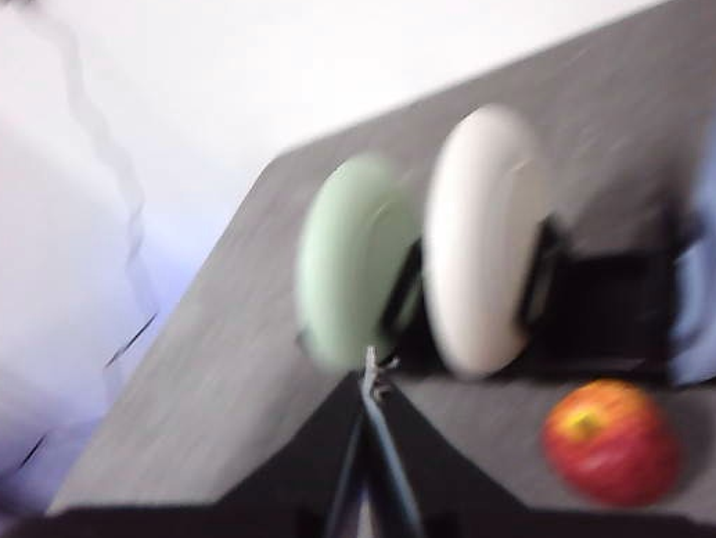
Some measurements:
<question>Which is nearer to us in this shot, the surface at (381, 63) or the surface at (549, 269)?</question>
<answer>The surface at (549, 269) is closer.</answer>
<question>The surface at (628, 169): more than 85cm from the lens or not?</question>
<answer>No</answer>
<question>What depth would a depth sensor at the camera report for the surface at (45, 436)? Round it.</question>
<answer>Depth: 118cm.</answer>
